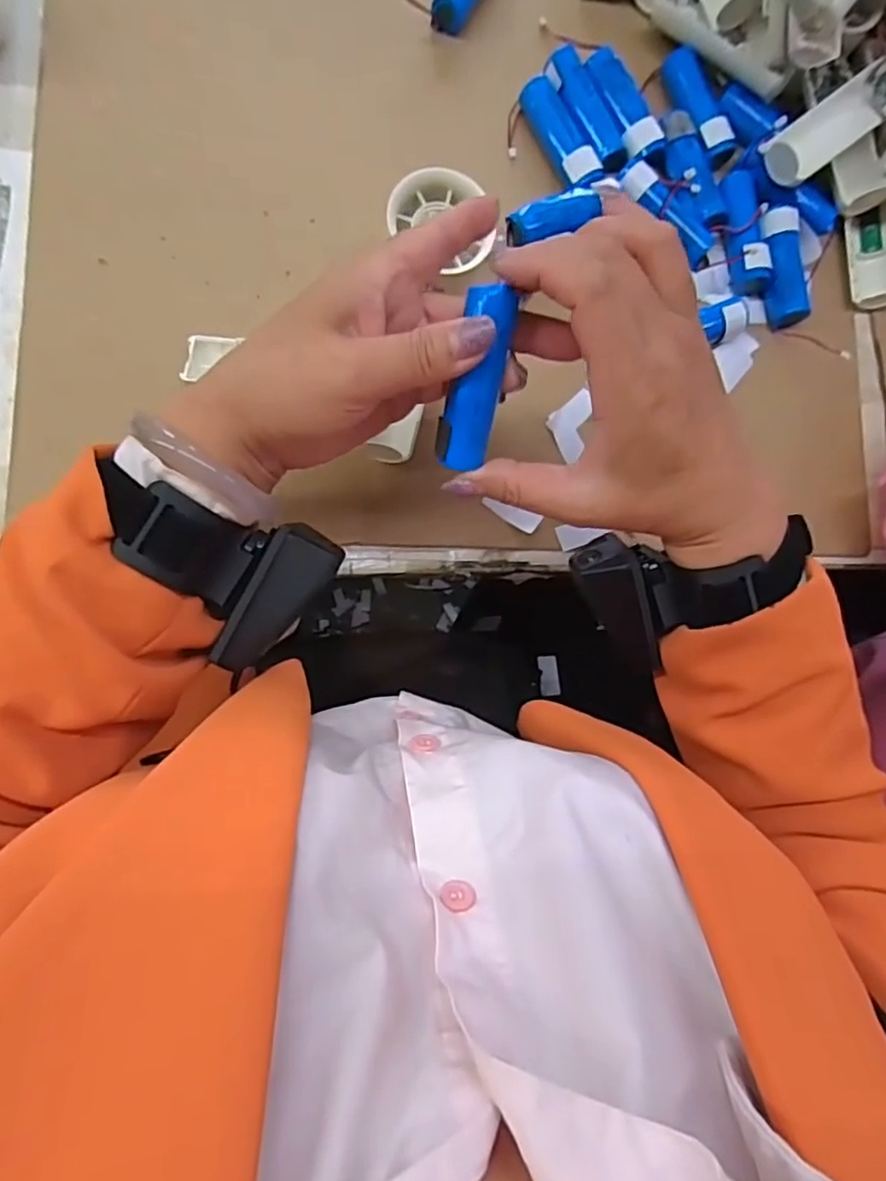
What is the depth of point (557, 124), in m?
0.395
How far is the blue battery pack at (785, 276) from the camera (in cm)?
42.0
